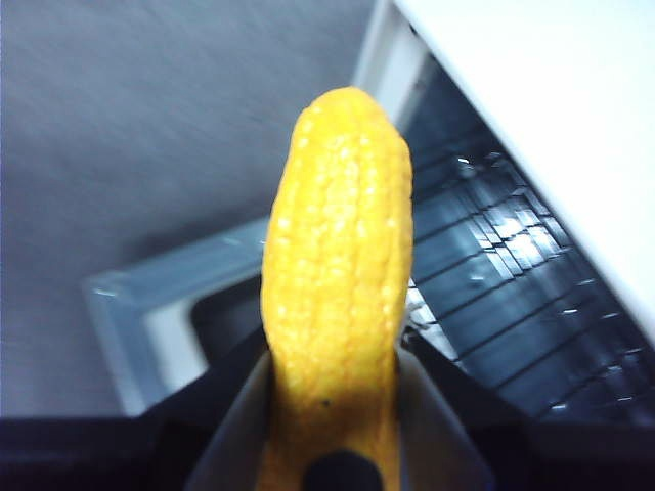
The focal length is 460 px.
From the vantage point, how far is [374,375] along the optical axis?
0.104 m

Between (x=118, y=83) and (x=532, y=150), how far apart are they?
0.355 metres

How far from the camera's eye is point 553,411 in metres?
0.326

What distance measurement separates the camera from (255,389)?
97 mm

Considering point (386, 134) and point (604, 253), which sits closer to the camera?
point (386, 134)

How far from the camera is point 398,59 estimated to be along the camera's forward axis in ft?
0.727

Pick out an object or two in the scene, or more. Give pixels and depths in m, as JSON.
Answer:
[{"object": "corn", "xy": [335, 256], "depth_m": 0.101}]

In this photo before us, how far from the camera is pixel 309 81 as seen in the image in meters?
0.436

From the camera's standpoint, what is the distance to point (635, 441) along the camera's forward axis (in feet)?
0.186

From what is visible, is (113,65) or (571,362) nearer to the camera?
(571,362)

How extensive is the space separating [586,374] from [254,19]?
0.434m

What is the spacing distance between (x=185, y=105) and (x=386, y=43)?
231 millimetres

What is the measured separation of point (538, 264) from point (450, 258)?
0.075 meters

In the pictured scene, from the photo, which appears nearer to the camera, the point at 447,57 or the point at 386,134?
the point at 386,134

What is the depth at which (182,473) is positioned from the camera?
0.213 feet

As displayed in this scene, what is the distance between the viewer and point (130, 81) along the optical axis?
0.398m

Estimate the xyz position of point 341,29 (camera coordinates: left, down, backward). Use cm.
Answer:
(-0.6, -22.1, -47.6)

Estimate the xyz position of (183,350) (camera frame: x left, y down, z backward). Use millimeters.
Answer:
(89, 62, -270)
